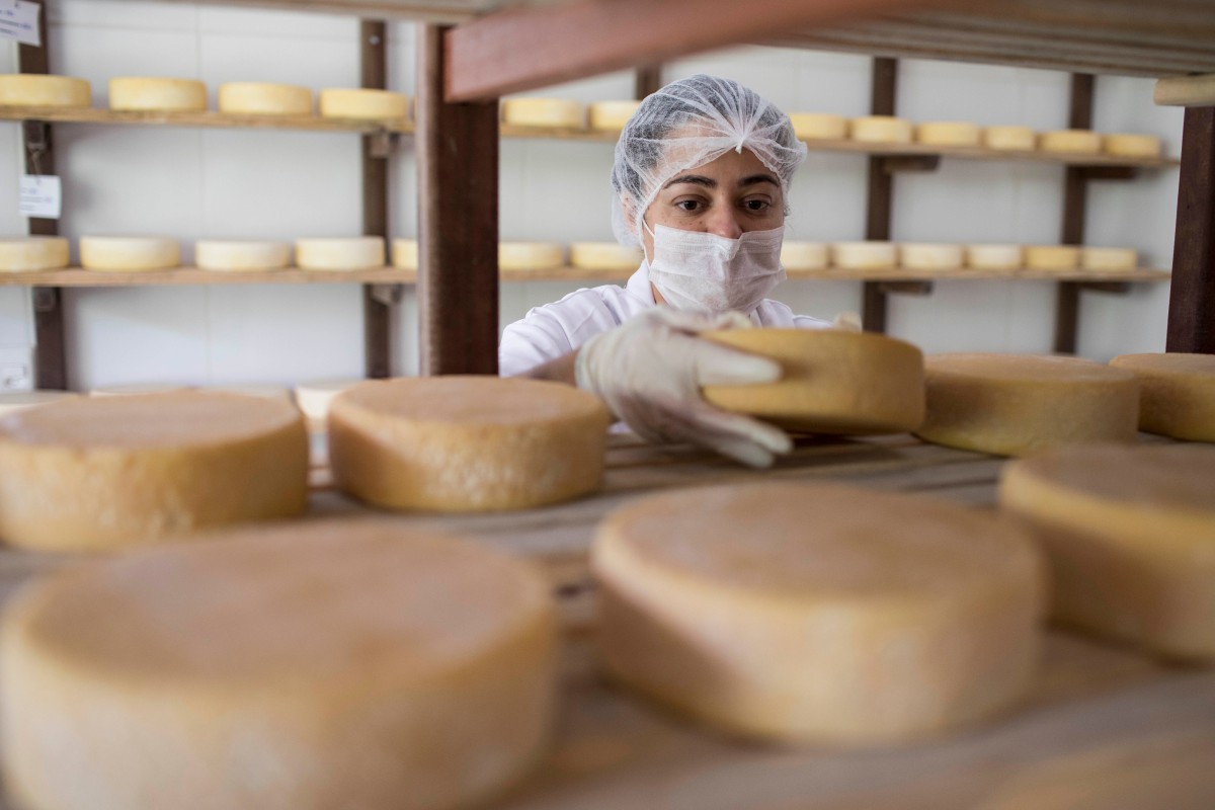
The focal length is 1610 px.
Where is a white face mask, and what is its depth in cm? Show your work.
Pixel: (716, 268)
Edge pixels: (650, 267), (784, 268)
Span in pixels = √((784 - 650)² + (268 - 267)²) = 134 px
Real span ≈ 13.5 cm
Depth = focal length × real span / span in pixels = 1610 × 13.5 / 134 = 162.2 cm
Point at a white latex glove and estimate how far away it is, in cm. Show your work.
Pixel: (674, 379)
Edge pixels: (591, 338), (791, 442)
Span in pixels = √((791 - 591)² + (442 - 338)²) = 225 px
Real span ≈ 14.2 cm
Depth = focal length × real span / span in pixels = 1610 × 14.2 / 225 = 101.6 cm
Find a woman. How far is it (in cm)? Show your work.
Pixel: (684, 272)
Edge pixels: (637, 428), (735, 83)
Span in pixels = √((735 - 637)² + (428 - 83)²) = 359 px
Real span ≈ 36.6 cm
Depth = focal length × real span / span in pixels = 1610 × 36.6 / 359 = 164.1 cm
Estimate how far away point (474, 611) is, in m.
0.749
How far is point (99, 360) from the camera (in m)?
2.376
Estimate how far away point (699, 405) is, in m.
1.002
